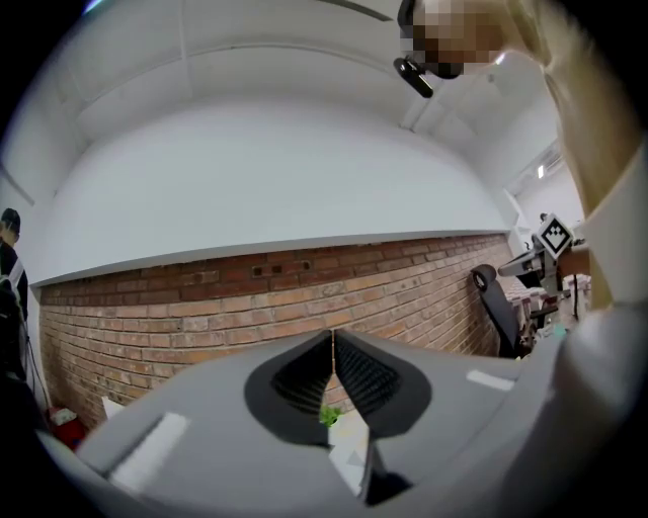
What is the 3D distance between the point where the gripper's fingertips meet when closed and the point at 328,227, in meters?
0.458

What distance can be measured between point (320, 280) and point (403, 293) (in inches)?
16.17

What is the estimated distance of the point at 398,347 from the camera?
0.239 ft

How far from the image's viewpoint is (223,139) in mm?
587

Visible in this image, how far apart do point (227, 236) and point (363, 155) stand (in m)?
0.845

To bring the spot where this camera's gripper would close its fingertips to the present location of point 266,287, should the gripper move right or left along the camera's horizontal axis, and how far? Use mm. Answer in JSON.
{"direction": "left", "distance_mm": 229}

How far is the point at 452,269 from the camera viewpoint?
0.834 meters

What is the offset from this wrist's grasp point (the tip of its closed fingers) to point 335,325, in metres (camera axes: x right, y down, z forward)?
(0.031, 0.208, 0.443)

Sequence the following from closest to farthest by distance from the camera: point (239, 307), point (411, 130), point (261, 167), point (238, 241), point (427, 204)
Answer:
point (238, 241) → point (239, 307) → point (261, 167) → point (427, 204) → point (411, 130)

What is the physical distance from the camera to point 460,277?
83.2 centimetres

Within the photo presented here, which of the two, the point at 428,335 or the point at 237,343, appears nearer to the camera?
the point at 237,343

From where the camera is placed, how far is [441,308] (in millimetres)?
703

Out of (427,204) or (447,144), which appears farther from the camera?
(447,144)

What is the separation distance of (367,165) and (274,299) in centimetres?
82.0

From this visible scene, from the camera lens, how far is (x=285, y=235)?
48.6cm

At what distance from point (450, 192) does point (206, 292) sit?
1660 millimetres

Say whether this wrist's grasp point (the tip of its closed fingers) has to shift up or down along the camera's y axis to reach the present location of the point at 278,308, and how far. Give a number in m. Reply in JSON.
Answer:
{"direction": "down", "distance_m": 0.134}

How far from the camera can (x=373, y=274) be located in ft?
2.215

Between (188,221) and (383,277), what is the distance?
0.822 metres

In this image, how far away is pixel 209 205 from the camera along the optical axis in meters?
0.454

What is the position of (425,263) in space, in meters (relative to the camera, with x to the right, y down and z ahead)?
(0.580, 0.036, 0.787)

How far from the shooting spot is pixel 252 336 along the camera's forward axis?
0.470m

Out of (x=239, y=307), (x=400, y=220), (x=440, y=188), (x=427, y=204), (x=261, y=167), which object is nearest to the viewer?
(x=239, y=307)

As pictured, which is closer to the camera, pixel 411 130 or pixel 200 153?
pixel 200 153

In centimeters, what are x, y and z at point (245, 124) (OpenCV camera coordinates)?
(-47.4, -78.8, 66.7)

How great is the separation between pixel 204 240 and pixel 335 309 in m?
0.529

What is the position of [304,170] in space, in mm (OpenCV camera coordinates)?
(-94, -388, 620)
